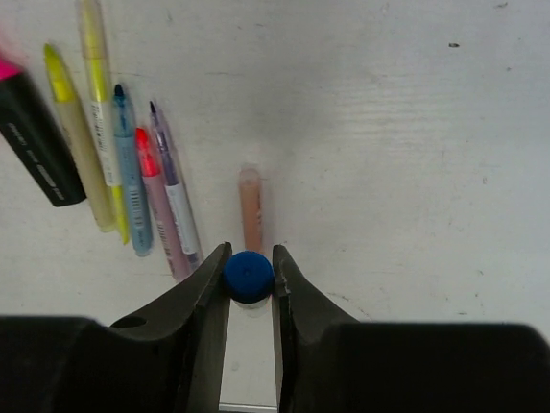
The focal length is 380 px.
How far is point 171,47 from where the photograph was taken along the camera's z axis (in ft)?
0.579

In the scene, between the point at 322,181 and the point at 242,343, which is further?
the point at 242,343

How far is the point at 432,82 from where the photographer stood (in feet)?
0.581

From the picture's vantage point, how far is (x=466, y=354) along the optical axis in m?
0.033

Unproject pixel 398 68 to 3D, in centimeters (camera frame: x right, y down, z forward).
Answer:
(5.7, -6.4, 17.5)

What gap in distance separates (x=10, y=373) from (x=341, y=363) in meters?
0.028

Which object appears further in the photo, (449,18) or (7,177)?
(7,177)

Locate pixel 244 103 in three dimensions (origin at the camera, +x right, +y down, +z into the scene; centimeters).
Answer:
(-1.5, -5.2, 18.9)

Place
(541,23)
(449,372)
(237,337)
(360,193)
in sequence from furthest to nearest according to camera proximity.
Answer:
1. (237,337)
2. (360,193)
3. (541,23)
4. (449,372)

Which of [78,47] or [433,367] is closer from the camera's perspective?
[433,367]

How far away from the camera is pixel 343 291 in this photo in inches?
9.92

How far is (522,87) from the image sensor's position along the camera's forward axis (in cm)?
17.5

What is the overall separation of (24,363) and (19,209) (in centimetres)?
24.8

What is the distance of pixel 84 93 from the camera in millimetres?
191

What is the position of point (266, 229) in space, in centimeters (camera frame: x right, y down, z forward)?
(-0.5, 1.4, 22.9)

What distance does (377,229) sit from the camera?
0.223 metres

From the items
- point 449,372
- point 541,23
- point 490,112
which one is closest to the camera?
point 449,372

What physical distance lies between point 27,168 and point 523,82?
0.256 metres

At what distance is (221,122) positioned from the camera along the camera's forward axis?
19.5 centimetres

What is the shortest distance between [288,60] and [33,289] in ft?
0.814

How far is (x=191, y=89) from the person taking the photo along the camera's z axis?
0.612ft

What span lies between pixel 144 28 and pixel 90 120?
5.8 cm

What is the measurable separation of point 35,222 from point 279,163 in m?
0.166
